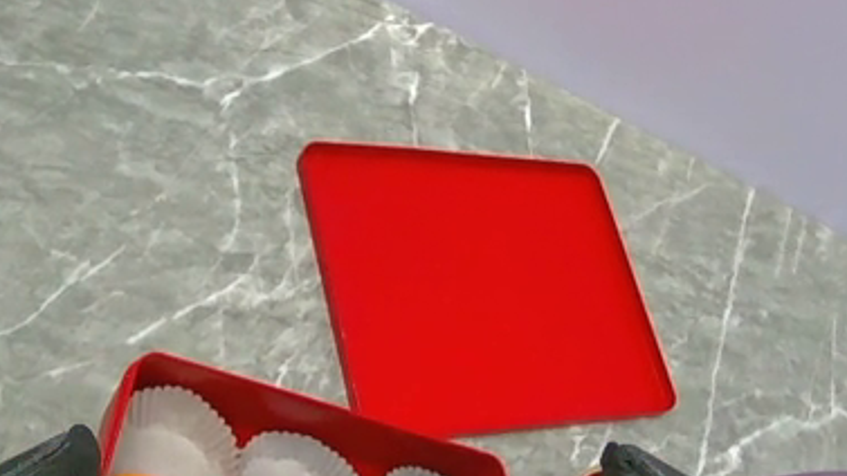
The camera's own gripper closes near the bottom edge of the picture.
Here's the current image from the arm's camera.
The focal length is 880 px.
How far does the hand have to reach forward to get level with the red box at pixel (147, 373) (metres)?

About 0.17 m.

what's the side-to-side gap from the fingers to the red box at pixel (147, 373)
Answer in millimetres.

106 mm left.

